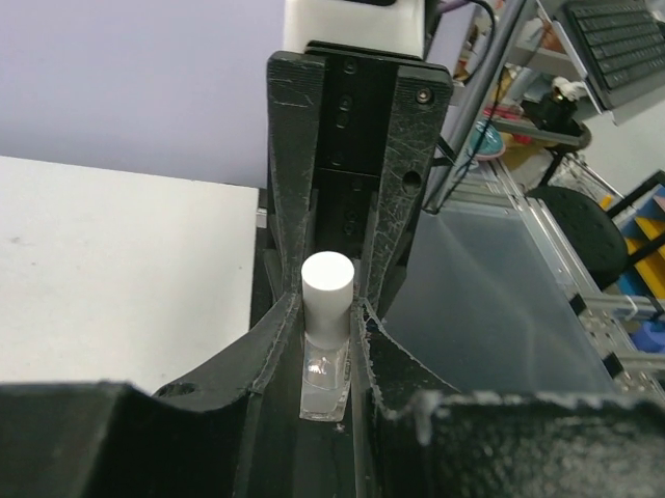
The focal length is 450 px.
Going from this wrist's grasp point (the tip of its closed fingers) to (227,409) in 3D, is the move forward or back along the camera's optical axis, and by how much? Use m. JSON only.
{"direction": "back", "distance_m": 0.097}

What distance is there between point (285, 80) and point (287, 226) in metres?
0.056

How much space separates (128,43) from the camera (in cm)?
66.7

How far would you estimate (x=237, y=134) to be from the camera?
2.562ft

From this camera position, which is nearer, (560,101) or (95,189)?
(95,189)

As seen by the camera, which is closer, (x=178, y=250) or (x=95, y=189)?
(x=178, y=250)

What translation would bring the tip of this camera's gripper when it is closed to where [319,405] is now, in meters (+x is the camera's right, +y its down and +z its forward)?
(-0.003, 0.038, 0.012)

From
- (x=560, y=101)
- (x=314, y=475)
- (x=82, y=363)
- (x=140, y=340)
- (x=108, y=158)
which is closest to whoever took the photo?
(x=314, y=475)

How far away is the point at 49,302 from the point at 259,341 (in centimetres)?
56.0

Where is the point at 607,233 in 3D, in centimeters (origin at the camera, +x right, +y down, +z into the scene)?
(66.4, -3.6, 106.3)

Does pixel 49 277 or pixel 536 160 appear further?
pixel 536 160

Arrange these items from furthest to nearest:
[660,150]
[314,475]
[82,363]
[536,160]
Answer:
[660,150]
[536,160]
[82,363]
[314,475]

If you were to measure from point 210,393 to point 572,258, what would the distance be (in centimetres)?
92.4

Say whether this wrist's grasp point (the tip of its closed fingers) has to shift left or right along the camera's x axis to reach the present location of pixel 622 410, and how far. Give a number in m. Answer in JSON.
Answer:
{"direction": "right", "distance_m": 0.023}

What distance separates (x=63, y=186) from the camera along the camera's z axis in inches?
27.57

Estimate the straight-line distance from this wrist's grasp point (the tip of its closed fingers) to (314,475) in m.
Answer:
0.392

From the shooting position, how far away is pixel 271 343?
9.9 cm

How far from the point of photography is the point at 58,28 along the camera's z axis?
646 millimetres

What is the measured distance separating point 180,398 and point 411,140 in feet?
0.451

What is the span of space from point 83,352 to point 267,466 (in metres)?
0.530

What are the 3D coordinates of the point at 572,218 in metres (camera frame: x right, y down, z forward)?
(0.589, -0.075, 1.087)

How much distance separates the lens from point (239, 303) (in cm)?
61.4

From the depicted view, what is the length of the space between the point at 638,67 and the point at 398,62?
63.3 cm

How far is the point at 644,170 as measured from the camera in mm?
2261

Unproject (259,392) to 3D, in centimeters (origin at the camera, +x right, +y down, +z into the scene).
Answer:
(-1.2, 2.3, 7.1)

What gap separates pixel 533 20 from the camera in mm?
671

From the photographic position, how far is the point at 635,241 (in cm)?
211.4
